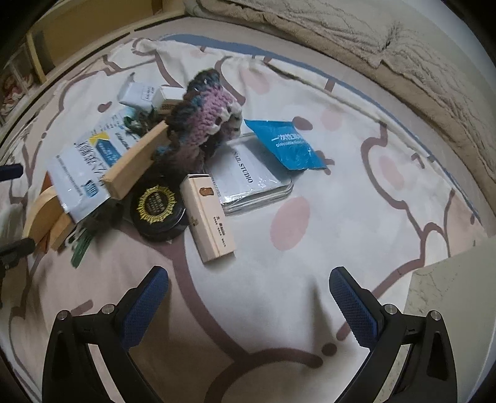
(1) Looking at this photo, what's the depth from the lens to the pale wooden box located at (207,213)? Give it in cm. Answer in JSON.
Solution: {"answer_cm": 12}
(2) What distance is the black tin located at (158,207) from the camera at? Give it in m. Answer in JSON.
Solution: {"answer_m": 0.13}
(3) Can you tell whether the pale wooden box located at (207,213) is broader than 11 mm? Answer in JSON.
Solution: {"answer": true}
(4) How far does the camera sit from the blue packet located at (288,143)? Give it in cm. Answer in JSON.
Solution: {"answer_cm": 16}
